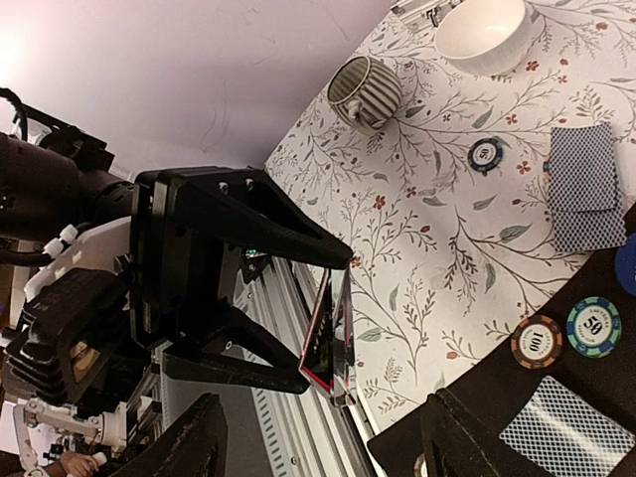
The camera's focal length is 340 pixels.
**Question:** Relative to the striped mug, which way, right or left in the camera view, is the gripper's sideways misalignment? Return JSON.
**Answer:** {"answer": "left"}

**Question:** To nudge the striped mug with the gripper, which way should the gripper head, left or right, from the camera's view? Return JSON.
**Answer:** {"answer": "right"}

